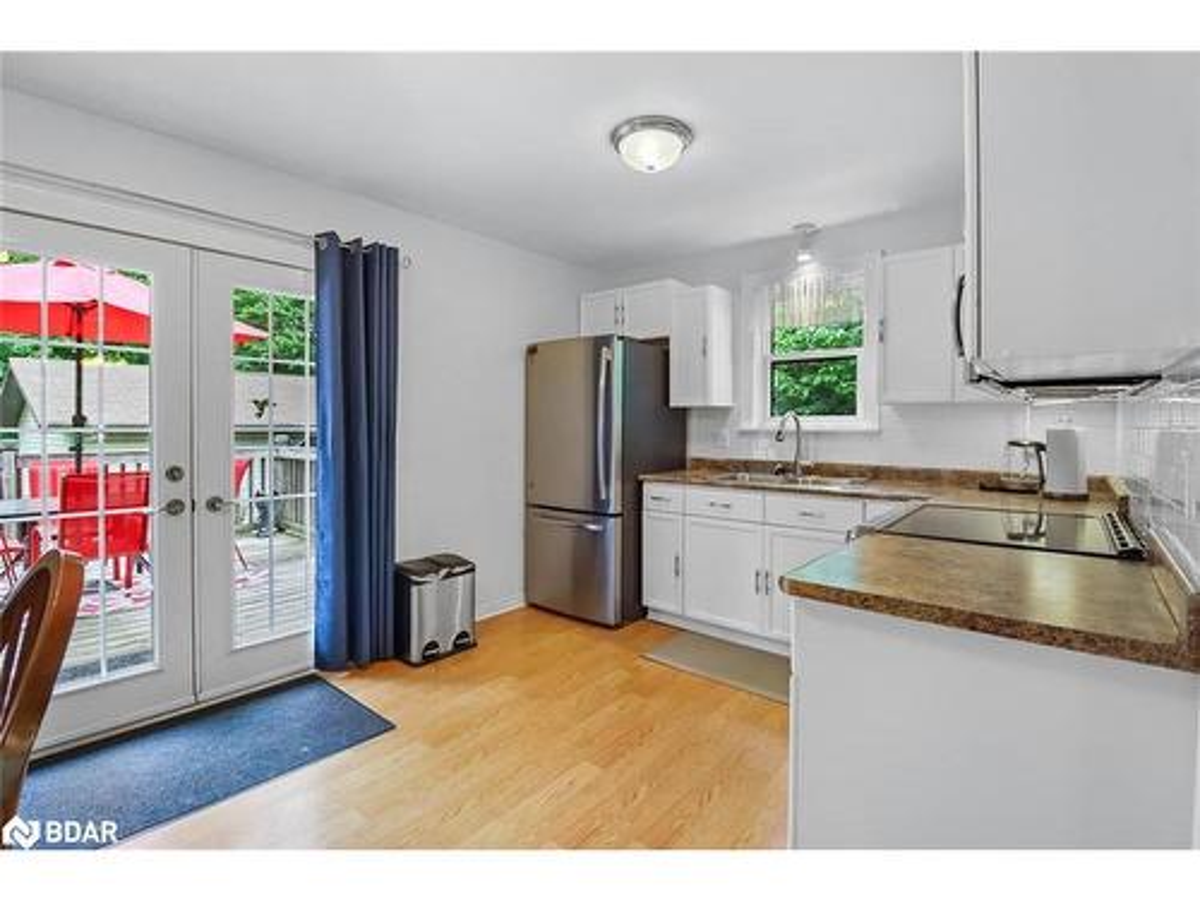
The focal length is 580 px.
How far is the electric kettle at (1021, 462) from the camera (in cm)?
275.6
